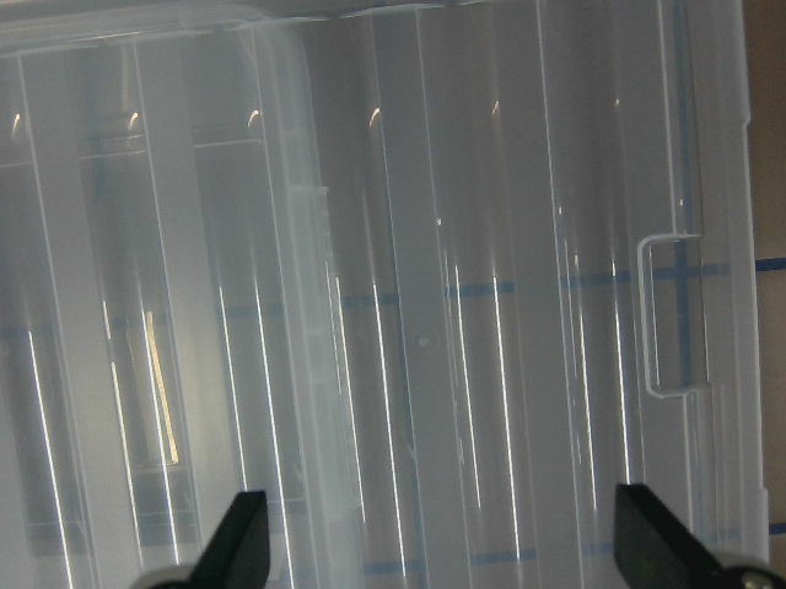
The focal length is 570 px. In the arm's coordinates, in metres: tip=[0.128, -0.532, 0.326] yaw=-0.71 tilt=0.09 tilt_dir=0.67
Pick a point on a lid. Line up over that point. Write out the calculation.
Lid: at (418, 308)
Going straight down, the gripper lands at: (404, 354)
Error right in the image ~ 0.012 m
Error up in the image ~ 0.039 m
Image right, in the arm's axes = (cos(yaw), sin(yaw)) = (cos(-0.71), sin(-0.71)) = (0.758, -0.652)
Image up, in the arm's axes = (-sin(yaw), cos(yaw)) = (0.652, 0.758)
Move = error right * image right + error up * image up = 0.012 * (0.758, -0.652) + 0.039 * (0.652, 0.758) = (0.035, 0.022) m
Target = tip + move = (0.128, -0.532) + (0.035, 0.022) = (0.163, -0.510) m
Distance to move = sqrt(0.035**2 + 0.022**2) = 0.041 m
Already lined up (within 0.02 m)? 0.041 >= 0.02, so no
